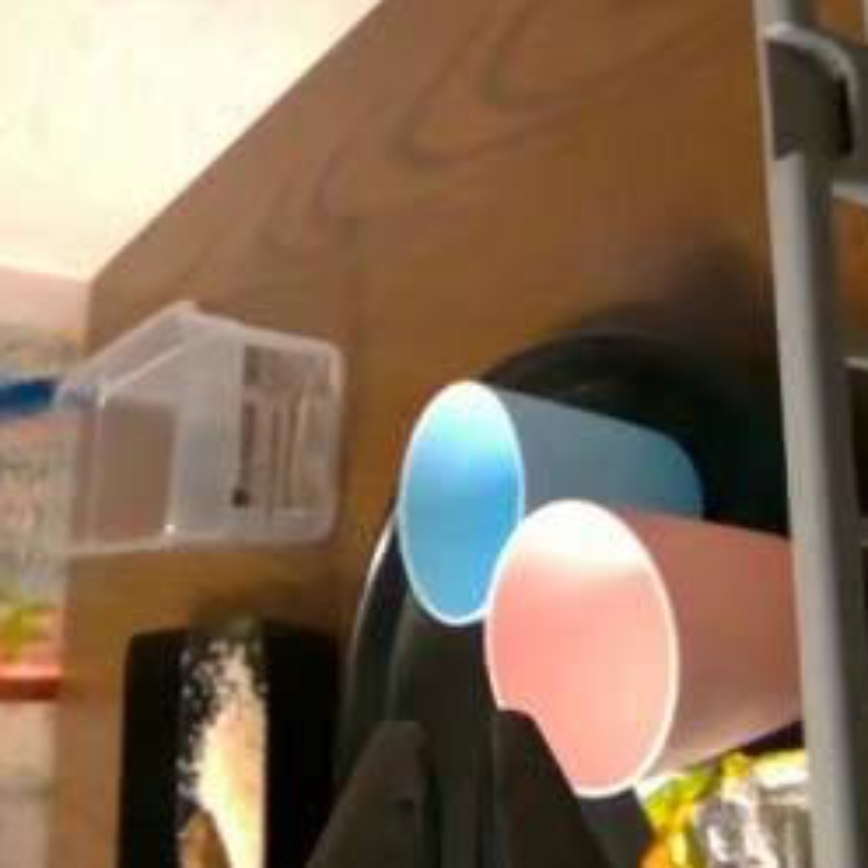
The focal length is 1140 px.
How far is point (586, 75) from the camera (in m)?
0.481
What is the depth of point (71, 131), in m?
0.862
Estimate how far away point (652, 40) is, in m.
0.446
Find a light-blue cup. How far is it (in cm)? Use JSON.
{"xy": [544, 449], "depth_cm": 34.2}
